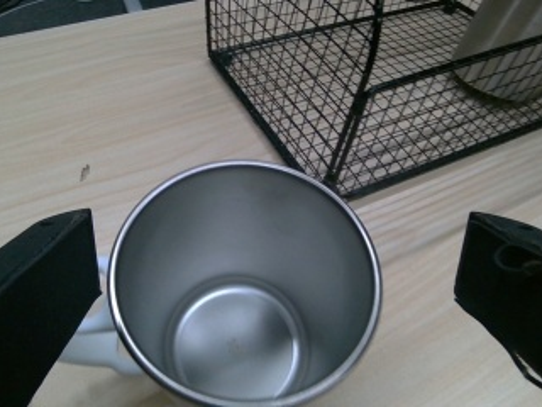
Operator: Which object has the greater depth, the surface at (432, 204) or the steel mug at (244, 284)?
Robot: The surface at (432, 204).
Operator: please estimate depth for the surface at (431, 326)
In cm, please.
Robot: Approx. 21.8 centimetres.
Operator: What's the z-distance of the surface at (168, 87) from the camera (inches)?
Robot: Approx. 12.8 inches.
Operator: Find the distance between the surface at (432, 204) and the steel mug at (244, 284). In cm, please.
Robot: Approx. 15.4 centimetres.
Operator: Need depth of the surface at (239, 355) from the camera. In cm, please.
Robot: Approx. 19.3 centimetres.
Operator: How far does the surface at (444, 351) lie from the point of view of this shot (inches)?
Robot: Approx. 8.3 inches.
